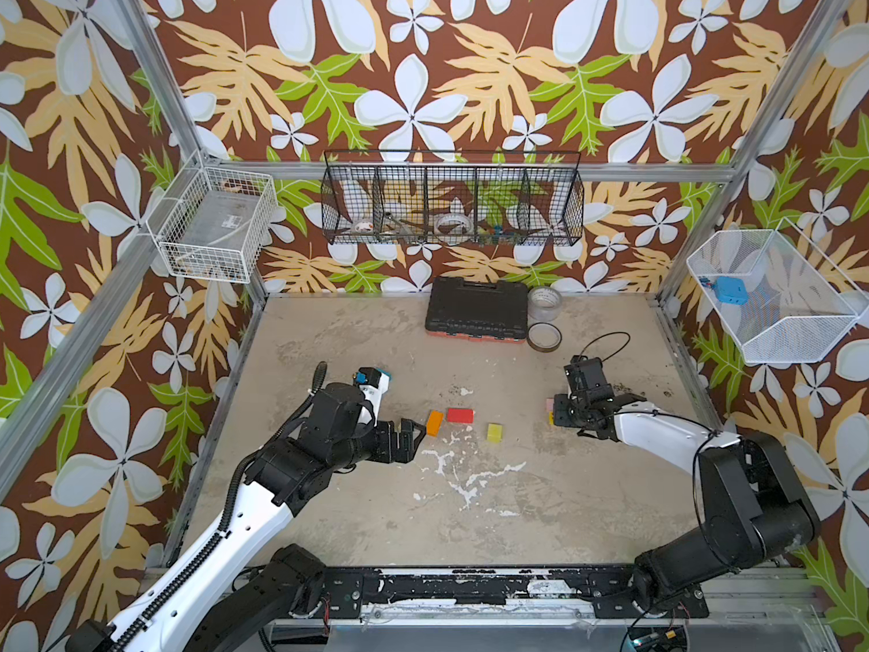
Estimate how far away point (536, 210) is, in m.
1.023
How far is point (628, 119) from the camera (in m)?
0.879
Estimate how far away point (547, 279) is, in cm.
123.1
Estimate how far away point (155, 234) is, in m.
0.753
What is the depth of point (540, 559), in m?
0.796
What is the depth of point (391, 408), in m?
0.998
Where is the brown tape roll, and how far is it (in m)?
(542, 337), 1.120 m
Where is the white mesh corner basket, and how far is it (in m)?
(780, 302), 0.831 m
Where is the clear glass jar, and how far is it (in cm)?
(543, 303), 120.2 cm
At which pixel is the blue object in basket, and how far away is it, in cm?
(730, 289), 87.3 cm
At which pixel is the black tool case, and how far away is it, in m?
(458, 307), 1.149 m
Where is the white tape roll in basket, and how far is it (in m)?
(447, 222), 0.998 m
